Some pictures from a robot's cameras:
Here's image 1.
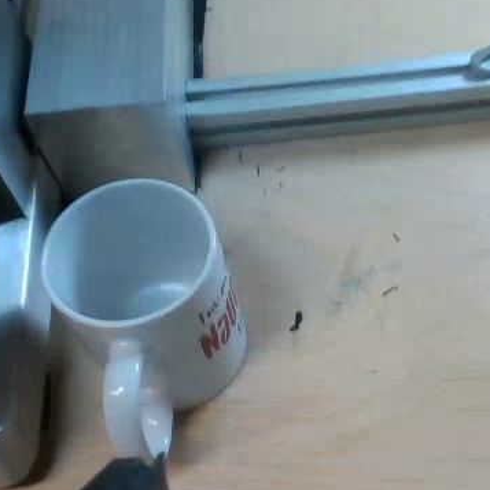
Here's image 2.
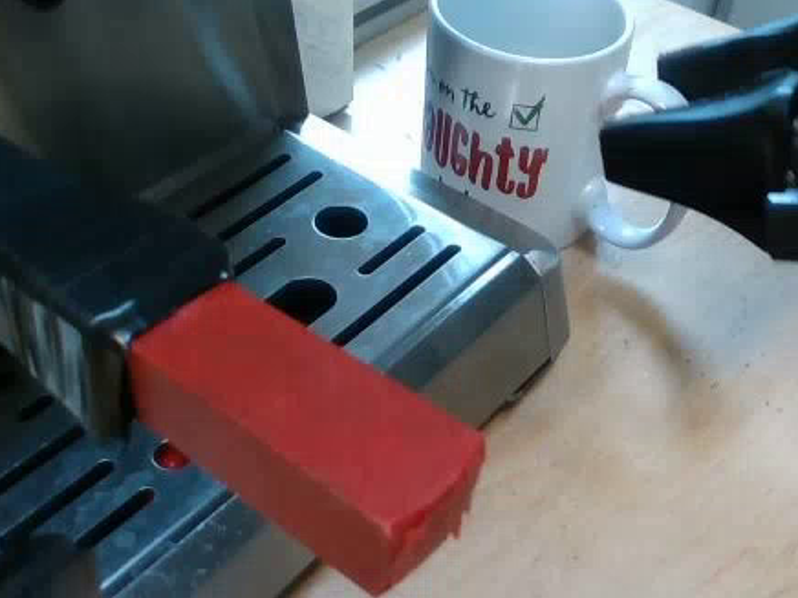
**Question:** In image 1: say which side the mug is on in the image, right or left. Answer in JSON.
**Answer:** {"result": "left"}

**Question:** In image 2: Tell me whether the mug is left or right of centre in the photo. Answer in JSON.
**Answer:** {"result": "right"}

